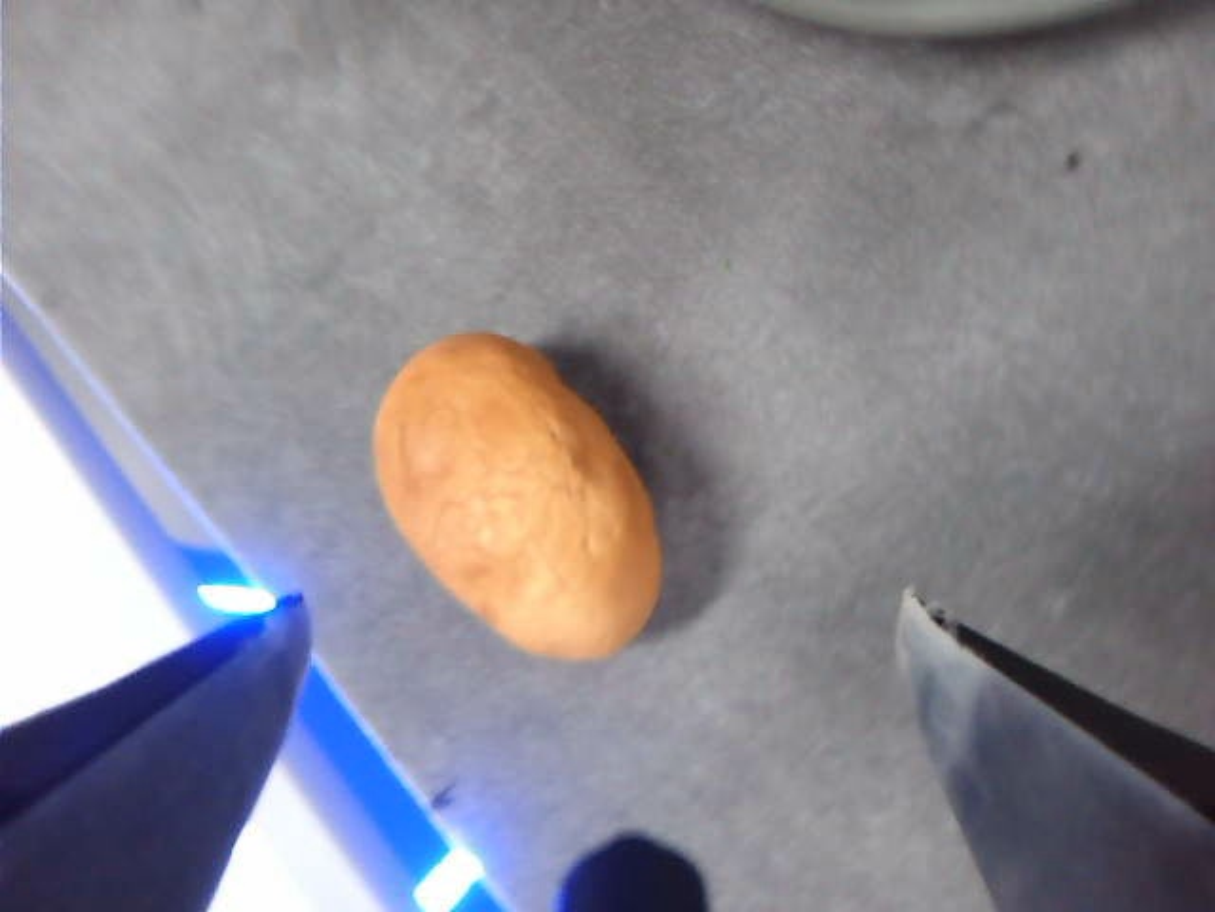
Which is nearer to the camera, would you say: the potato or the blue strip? the blue strip
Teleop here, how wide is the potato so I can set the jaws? 0.057 m
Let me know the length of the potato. 0.091 m
